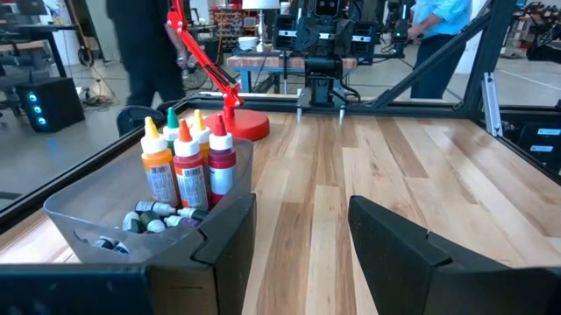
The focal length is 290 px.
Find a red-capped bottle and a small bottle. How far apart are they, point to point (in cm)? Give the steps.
Red-capped bottle: at (188, 160), depth ≈ 33.6 cm
Small bottle: at (156, 152), depth ≈ 34.0 cm
Gap in the image plane ≈ 4.1 cm
Depth gap = 34.0 - 33.6 = 0.4 cm
Straight-line distance = √(gap in the image plane² + depth gap²) = √(4.1² + 0.4²) = 4.1 cm
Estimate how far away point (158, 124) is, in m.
0.66
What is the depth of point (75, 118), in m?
3.15
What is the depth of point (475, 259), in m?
0.06
